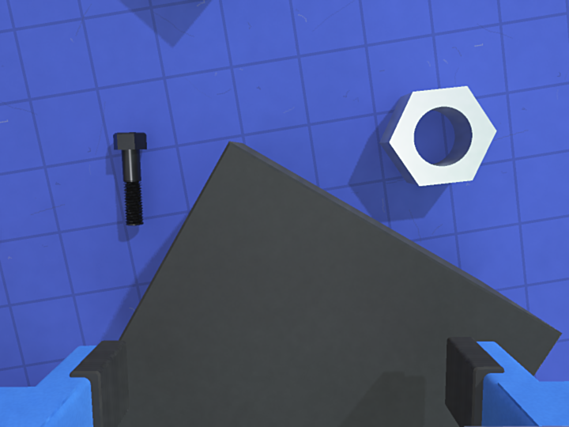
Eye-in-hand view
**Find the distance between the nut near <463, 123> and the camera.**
211 millimetres

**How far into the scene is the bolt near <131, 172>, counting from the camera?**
215 millimetres

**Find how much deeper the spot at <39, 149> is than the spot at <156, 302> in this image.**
60 millimetres

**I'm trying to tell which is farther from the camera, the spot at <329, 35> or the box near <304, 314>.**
the spot at <329, 35>

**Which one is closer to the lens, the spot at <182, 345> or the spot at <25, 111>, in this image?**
the spot at <182, 345>

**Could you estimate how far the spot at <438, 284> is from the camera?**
163 millimetres

